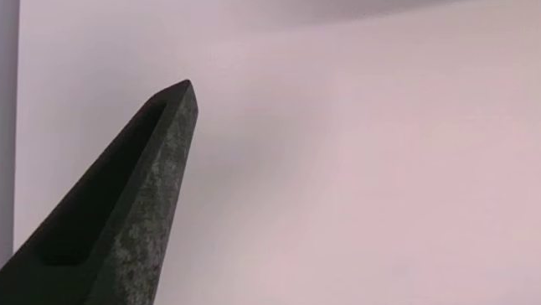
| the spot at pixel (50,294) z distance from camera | 7.8 cm |
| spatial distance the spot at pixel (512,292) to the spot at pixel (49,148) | 34.8 cm |
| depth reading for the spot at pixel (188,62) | 41.8 cm |
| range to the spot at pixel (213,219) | 39.0 cm |
